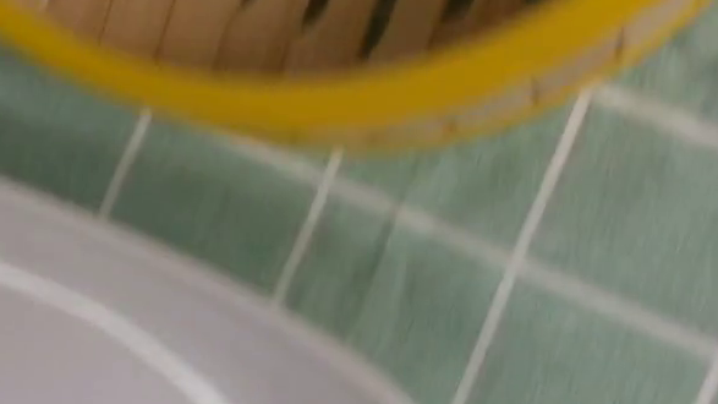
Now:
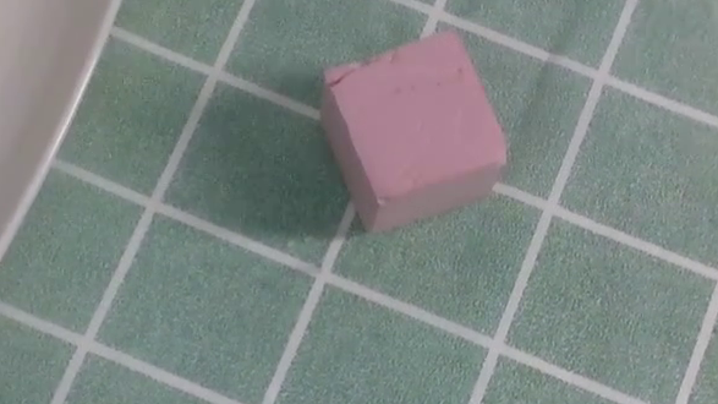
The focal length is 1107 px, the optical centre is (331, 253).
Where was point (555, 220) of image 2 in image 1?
out of view
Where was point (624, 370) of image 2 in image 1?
out of view
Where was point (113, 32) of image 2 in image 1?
out of view
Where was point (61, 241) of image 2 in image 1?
out of view
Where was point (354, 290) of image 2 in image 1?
out of view
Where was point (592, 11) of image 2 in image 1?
out of view
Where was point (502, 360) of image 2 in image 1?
out of view
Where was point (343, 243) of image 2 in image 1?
out of view
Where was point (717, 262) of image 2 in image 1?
out of view
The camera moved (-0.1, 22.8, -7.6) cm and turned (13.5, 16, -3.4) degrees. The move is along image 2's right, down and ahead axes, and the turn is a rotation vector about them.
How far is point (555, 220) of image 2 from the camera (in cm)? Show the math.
In image 1: out of view, so can't triangulate
Depth by eye ≈ 30.1 cm
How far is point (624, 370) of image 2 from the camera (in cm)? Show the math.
In image 1: out of view, so can't triangulate
Depth by eye ≈ 29.3 cm
